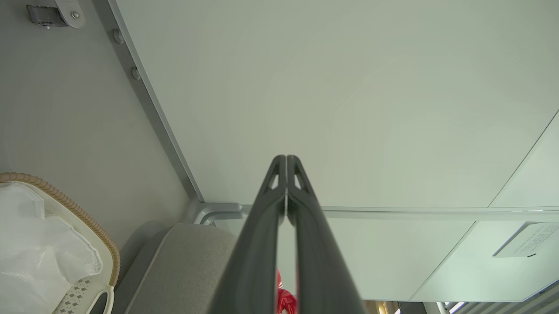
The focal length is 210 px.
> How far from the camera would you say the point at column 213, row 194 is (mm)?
Around 860 mm.
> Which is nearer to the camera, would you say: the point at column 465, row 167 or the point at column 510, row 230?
The point at column 465, row 167.
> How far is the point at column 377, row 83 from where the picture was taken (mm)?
Around 525 mm.
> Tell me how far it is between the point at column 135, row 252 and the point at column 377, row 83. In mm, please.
Around 826 mm.
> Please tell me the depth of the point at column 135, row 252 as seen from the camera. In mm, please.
Around 609 mm.
